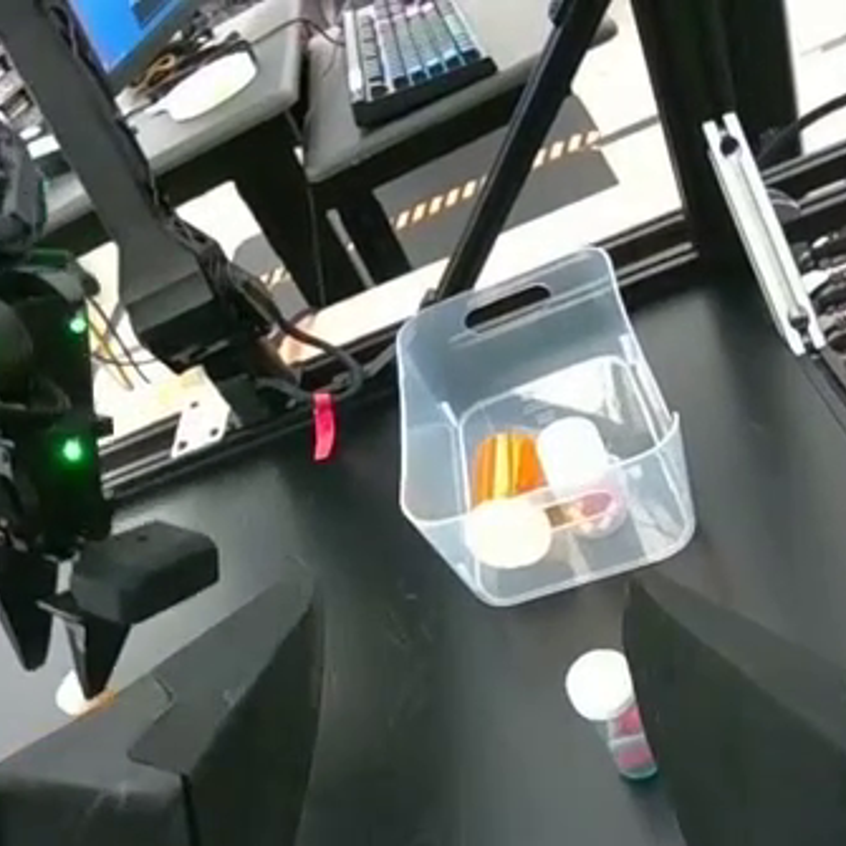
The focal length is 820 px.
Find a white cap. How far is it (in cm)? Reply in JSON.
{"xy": [594, 680], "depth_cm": 31.9}
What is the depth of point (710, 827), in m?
0.082
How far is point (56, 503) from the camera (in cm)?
38.4
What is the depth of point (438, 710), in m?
0.418
